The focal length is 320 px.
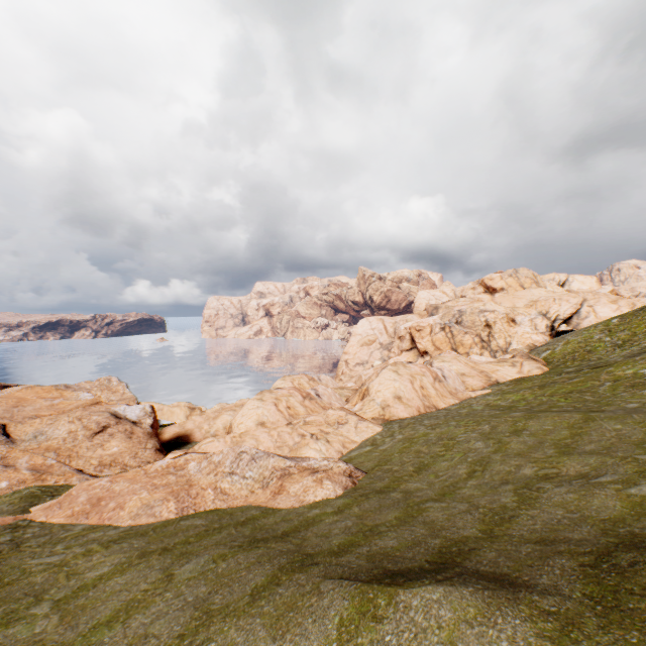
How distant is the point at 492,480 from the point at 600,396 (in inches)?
776

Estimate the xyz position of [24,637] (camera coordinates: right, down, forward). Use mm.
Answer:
(-7871, 8297, 8523)

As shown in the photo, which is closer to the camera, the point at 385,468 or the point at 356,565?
the point at 356,565

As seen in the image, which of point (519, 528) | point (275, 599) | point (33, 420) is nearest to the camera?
point (275, 599)

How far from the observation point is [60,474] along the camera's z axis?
82.4ft

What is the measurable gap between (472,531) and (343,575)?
4792mm

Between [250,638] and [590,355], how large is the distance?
62.1 metres

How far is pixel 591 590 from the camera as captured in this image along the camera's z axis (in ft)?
18.7

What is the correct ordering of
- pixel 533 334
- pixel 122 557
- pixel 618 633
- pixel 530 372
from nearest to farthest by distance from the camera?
pixel 618 633 → pixel 122 557 → pixel 530 372 → pixel 533 334

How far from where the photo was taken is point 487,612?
5043 millimetres

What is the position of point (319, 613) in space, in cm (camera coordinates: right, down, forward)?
(-7, 567, 632)

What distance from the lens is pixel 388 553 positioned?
349 inches

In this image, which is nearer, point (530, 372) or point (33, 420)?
point (33, 420)

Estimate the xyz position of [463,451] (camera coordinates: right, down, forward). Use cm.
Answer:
(845, 773, 1939)

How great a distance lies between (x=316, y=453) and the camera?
24.7 m

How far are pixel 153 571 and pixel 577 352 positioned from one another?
6400cm

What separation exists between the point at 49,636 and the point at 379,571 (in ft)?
28.9

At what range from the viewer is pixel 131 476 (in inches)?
770

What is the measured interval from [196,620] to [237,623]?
134 cm

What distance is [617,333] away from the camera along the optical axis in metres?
53.2

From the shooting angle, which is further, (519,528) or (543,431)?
(543,431)

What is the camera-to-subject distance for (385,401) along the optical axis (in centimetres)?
3506

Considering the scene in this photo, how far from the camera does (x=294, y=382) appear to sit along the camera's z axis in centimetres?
6034
